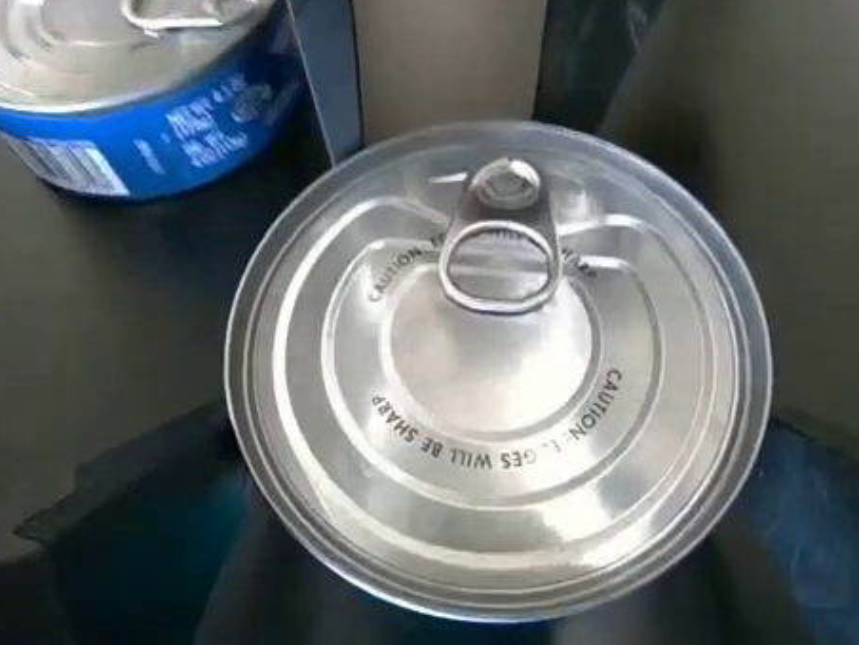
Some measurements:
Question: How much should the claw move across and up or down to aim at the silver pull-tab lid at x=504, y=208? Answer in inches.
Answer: Move 0.0 in to the right and 1.4 in up.

